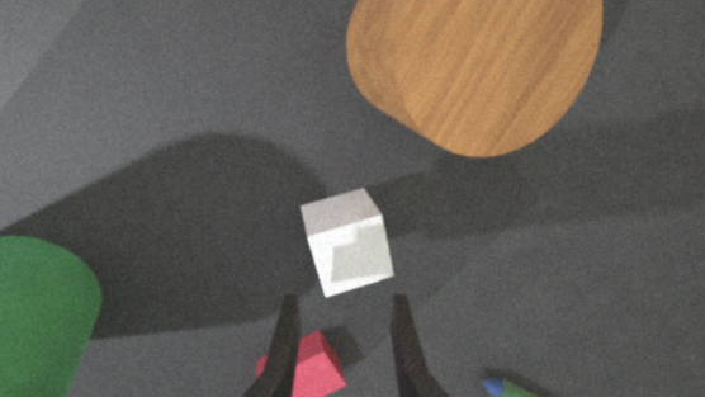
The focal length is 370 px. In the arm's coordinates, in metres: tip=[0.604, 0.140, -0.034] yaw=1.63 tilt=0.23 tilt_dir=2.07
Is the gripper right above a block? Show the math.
Block: pixel (348, 241)
Spot straight below the gripper: (333, 272)
Gap right in the image ≈ 0.007 m
Gap up in the image ≈ 0.014 m
Image right, in the arm's axes = (cos(yaw), sin(yaw)) = (cos(1.63), sin(1.63)) = (-0.059, 0.998)
Image up, in the arm's axes = (-sin(yaw), cos(yaw)) = (-0.998, -0.059)
Move = gap right · image right + gap up · image up = 0.007 · (-0.059, 0.998) + 0.014 · (-0.998, -0.059) = (-0.014, 0.006) m
Target = tip + move = (0.604, 0.140) + (-0.014, 0.006) = (0.590, 0.146) m
Distance to move = √((-0.014)² + 0.006²) = 0.015 m
Lined up (within 0.02 m)? 0.015 < 0.02, so yes
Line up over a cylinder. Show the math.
Cylinder: pixel (481, 34)
Spot straight below the gripper: (333, 272)
Gap right in the image ≈ 0.036 m
Gap up in the image ≈ 0.091 m
Image right, in the arm's axes = (cos(yaw), sin(yaw)) = (cos(1.63), sin(1.63)) = (-0.059, 0.998)
Image up, in the arm's axes = (-sin(yaw), cos(yaw)) = (-0.998, -0.059)
Move = gap right · image right + gap up · image up = 0.036 · (-0.059, 0.998) + 0.091 · (-0.998, -0.059) = (-0.093, 0.031) m
Target = tip + move = (0.604, 0.140) + (-0.093, 0.031) = (0.511, 0.171) m
Distance to move = √((-0.093)² + 0.031²) = 0.098 m
Already lined up (within 0.02 m)? 0.098 ≥ 0.02, so no
